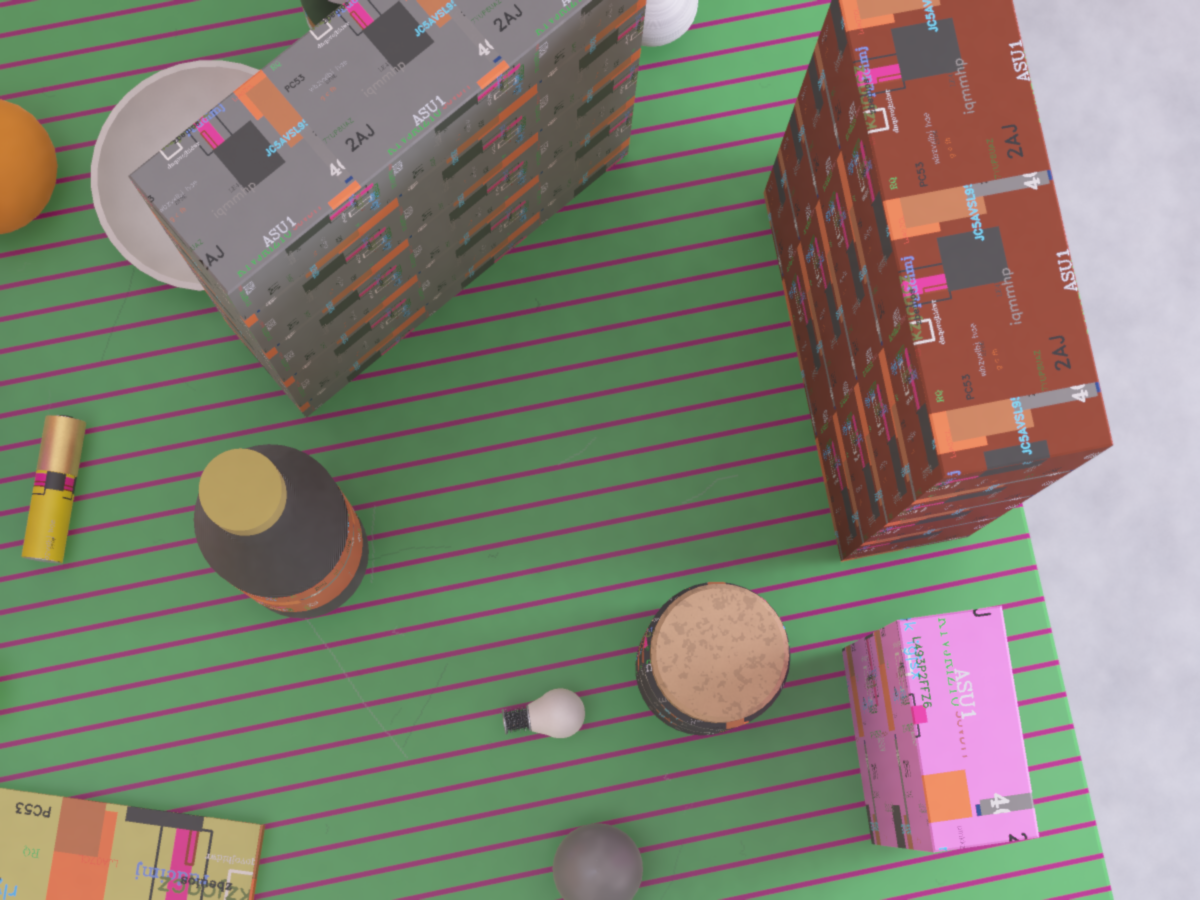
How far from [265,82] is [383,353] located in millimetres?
283

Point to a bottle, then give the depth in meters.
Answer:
(280,530), 0.936 meters

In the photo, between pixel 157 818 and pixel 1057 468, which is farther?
pixel 157 818

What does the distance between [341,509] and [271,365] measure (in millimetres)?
70

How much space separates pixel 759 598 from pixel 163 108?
369mm

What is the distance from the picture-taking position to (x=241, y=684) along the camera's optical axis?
1120 millimetres

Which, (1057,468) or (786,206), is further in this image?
(786,206)

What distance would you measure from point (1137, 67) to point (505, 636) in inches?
40.57

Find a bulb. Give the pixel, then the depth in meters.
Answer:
(548, 715), 1.100 meters

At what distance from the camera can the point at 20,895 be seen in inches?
43.08

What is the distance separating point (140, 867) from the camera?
109.7 centimetres

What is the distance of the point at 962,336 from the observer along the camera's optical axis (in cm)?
84.5

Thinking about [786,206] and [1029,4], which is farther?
[1029,4]

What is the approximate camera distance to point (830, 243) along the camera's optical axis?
0.98 m

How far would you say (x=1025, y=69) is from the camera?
33.80 inches

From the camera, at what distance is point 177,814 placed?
43.33 inches

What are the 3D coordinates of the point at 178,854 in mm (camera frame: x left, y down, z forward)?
(186, 179, 1098)

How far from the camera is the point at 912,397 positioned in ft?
2.85

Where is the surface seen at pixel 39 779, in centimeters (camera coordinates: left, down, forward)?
(25.1, 14.8, 111.2)
